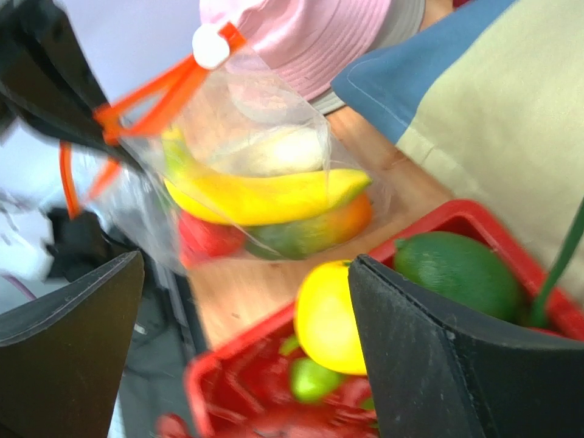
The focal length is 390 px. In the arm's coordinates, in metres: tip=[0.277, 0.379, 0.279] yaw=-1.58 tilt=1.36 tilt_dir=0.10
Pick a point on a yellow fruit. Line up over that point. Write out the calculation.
Yellow fruit: pixel (326, 315)
Spot straight below the gripper: (339, 320)
Gap right in the image ≈ -0.008 m
Gap up in the image ≈ 0.005 m
Image right, in the arm's axes = (cos(yaw), sin(yaw)) = (cos(-1.58), sin(-1.58)) = (-0.009, -1.000)
Image up, in the arm's axes = (-sin(yaw), cos(yaw)) = (1.000, -0.009)
Move = gap right · image right + gap up · image up = -0.008 · (-0.009, -1.000) + 0.005 · (1.000, -0.009) = (0.005, 0.008) m
Target = tip + move = (0.277, 0.379) + (0.005, 0.008) = (0.282, 0.387) m
Distance to move = √(0.005² + 0.008²) = 0.009 m
Already lined up (within 0.02 m)? 0.009 < 0.02, so yes
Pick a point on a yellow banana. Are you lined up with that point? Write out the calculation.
Yellow banana: pixel (263, 197)
Spot straight below the gripper: (339, 320)
Gap right in the image ≈ -0.025 m
Gap up in the image ≈ 0.070 m
Image right, in the arm's axes = (cos(yaw), sin(yaw)) = (cos(-1.58), sin(-1.58)) = (-0.009, -1.000)
Image up, in the arm's axes = (-sin(yaw), cos(yaw)) = (1.000, -0.009)
Move = gap right · image right + gap up · image up = -0.025 · (-0.009, -1.000) + 0.070 · (1.000, -0.009) = (0.070, 0.024) m
Target = tip + move = (0.277, 0.379) + (0.070, 0.024) = (0.347, 0.403) m
Distance to move = √(0.070² + 0.024²) = 0.074 m
Lined up (within 0.02 m)? 0.074 ≥ 0.02, so no
